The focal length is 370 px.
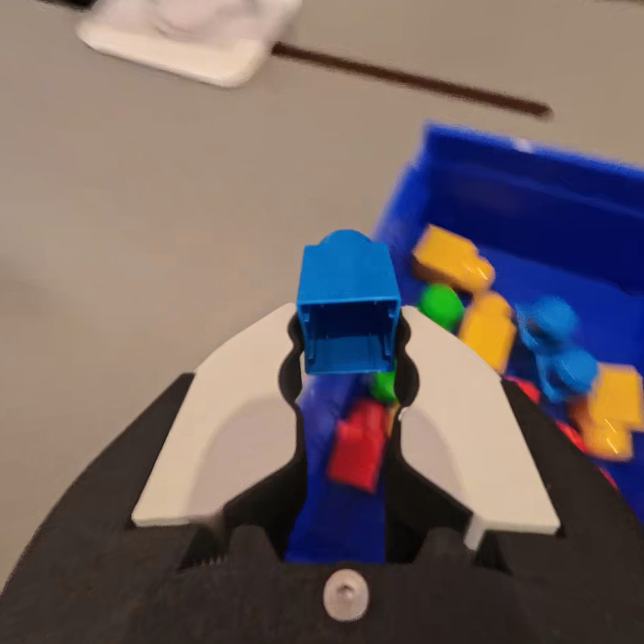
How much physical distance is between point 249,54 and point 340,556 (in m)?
0.495

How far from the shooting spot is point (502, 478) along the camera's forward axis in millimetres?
66

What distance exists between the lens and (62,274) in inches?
14.58

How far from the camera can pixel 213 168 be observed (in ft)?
1.273

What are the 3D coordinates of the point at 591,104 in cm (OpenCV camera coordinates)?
(26.0, -20.8, 34.7)

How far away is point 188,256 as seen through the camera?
357 millimetres

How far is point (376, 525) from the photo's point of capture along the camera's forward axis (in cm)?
25.5

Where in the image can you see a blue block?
(348, 301)

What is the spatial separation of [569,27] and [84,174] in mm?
523

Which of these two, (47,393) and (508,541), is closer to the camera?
(508,541)

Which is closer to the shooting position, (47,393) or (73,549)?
(73,549)

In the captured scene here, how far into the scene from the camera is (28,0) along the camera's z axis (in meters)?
0.523

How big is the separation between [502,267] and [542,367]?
0.339 ft

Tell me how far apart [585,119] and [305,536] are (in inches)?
17.24

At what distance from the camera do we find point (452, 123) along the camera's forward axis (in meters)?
0.364

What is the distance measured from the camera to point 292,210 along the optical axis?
35.7 cm

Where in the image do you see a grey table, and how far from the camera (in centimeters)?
(145,190), 39.1 centimeters

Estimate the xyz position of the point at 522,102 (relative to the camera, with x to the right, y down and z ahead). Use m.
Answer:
(0.198, -0.214, 0.360)
